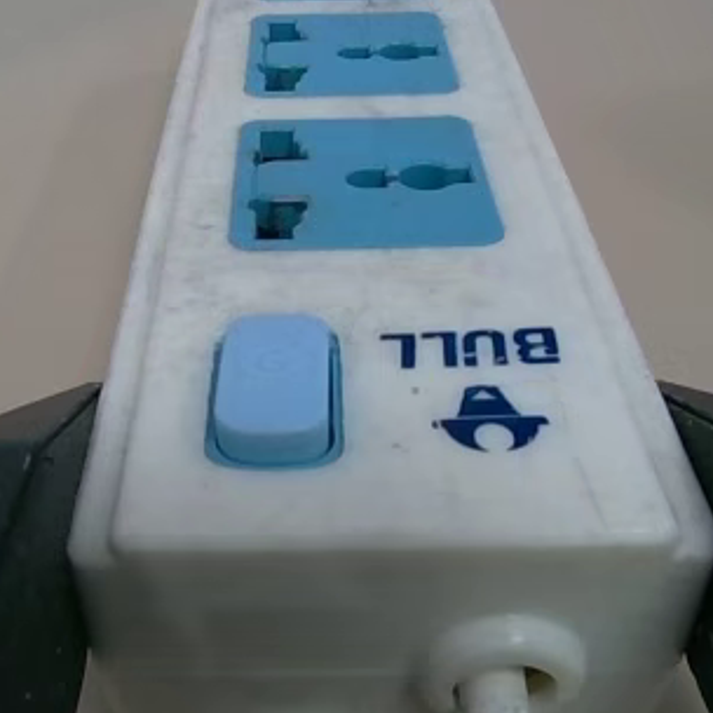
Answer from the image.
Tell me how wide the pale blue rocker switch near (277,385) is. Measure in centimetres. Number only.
1.1
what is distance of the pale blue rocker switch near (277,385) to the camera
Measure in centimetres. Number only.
8.4
